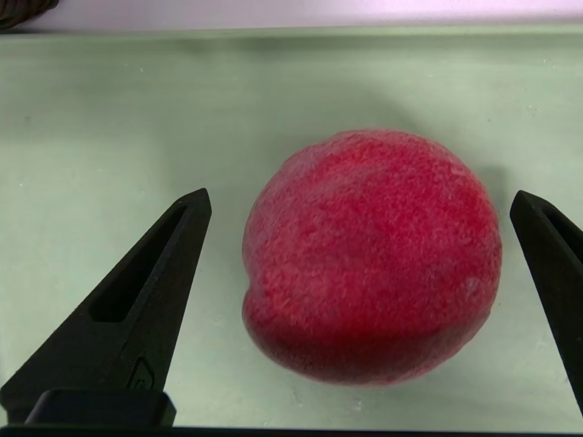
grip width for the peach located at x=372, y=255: 2 inches
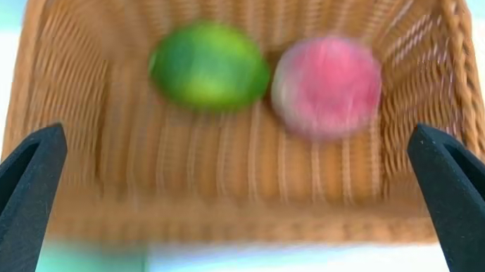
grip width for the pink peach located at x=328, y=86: 3 inches
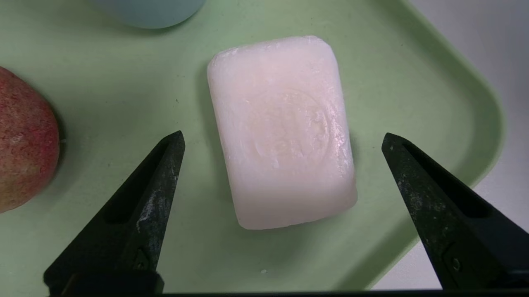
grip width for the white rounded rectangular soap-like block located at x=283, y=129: 2 inches
